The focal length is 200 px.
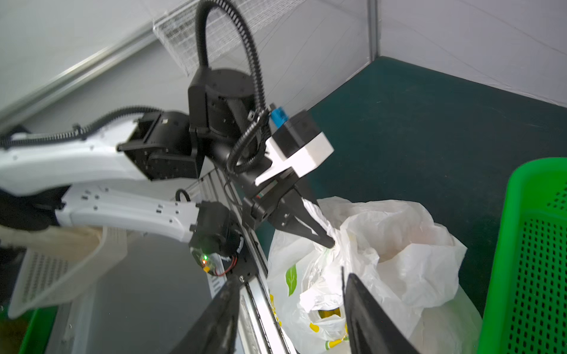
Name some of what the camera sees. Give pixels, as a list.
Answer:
- bag [383,245]

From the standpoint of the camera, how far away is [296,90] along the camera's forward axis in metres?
0.72

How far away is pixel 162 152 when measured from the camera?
22.9cm

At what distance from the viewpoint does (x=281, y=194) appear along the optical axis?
21.8 cm

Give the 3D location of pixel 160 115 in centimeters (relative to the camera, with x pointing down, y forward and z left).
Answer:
(-7.1, 24.9, 15.1)

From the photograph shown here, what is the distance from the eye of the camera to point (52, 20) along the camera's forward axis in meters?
0.41

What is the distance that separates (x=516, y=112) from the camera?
460 mm

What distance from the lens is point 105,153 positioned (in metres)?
0.24

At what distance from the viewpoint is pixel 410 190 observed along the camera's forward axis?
443mm

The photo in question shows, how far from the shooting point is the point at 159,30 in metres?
0.45

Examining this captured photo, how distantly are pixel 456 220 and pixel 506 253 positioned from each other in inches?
5.69

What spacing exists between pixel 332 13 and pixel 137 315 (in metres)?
0.96

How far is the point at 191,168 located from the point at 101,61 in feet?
1.42

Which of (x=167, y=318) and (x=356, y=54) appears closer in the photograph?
(x=167, y=318)

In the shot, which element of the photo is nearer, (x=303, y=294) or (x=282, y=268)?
(x=303, y=294)

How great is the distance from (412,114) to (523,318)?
45.9 cm

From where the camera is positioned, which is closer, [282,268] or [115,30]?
[282,268]

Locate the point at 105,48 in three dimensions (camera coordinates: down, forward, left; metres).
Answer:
(-0.265, 0.449, 0.394)
